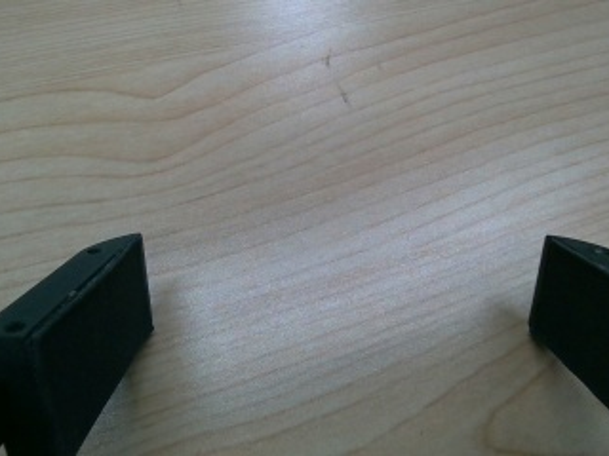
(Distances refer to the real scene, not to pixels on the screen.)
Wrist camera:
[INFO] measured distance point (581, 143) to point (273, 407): 11.7 centimetres.
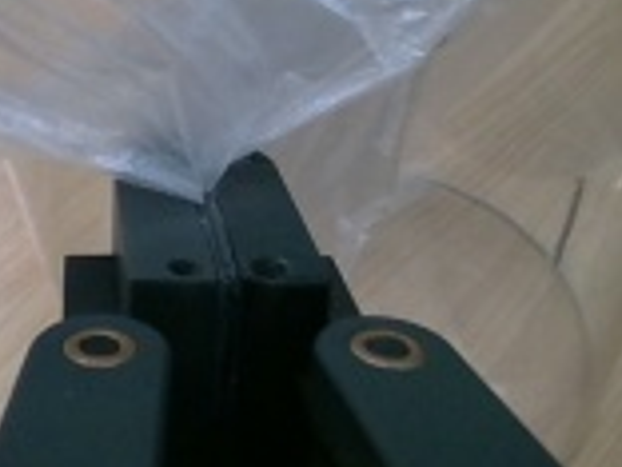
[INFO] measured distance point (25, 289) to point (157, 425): 21.7 centimetres.
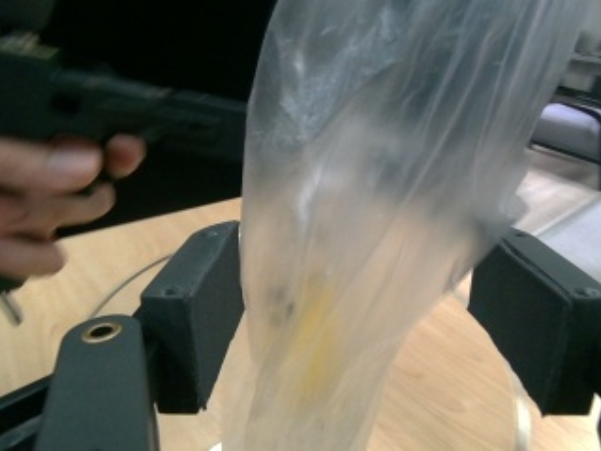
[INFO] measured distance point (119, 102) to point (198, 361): 11.2 centimetres.
